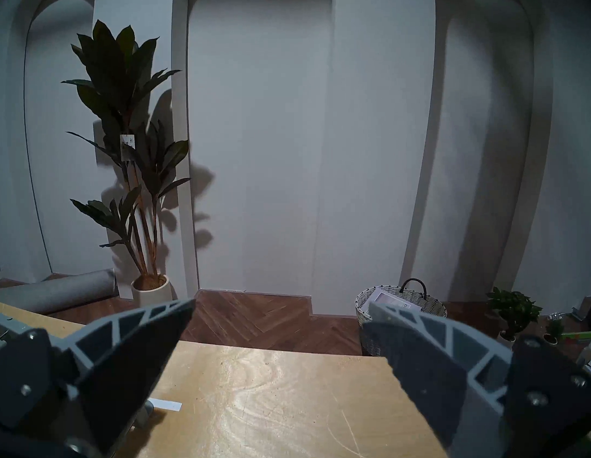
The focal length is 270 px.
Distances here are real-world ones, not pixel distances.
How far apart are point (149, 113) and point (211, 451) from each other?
148.7cm

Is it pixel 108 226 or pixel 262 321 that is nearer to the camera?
pixel 108 226

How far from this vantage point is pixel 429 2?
3.559ft

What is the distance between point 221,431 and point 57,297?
1799 millimetres

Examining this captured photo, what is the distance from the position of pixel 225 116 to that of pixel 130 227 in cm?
80.3

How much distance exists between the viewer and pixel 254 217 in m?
1.645

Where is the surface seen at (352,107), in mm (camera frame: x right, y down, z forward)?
(279, -592, 1266)

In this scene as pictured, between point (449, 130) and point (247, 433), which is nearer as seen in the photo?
point (247, 433)

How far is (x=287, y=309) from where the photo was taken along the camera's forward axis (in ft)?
5.442

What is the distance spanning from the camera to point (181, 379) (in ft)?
0.980

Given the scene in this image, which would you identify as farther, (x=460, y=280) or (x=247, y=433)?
(x=460, y=280)

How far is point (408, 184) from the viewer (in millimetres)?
1379

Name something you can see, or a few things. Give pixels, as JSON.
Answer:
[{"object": "wicker basket", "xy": [400, 298]}]

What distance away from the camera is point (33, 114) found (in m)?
1.408

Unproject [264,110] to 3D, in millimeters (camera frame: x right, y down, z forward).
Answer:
(-168, -663, 1443)

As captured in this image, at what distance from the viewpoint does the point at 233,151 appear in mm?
1519

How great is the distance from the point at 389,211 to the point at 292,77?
898mm

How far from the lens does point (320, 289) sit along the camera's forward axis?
1.611 m
